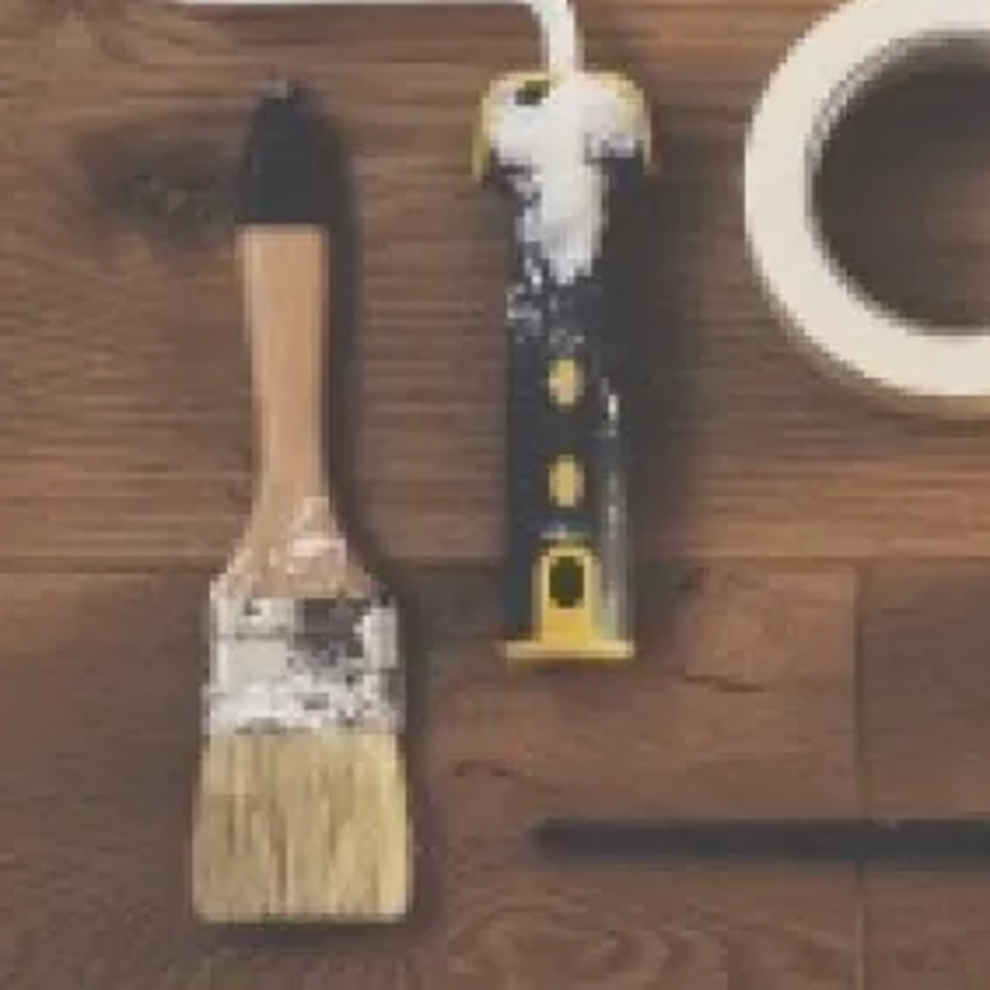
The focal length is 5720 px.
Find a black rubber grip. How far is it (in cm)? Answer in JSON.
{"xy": [564, 428], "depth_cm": 145.0}
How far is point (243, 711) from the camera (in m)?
1.451
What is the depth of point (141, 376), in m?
1.494
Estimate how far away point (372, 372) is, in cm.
149.1
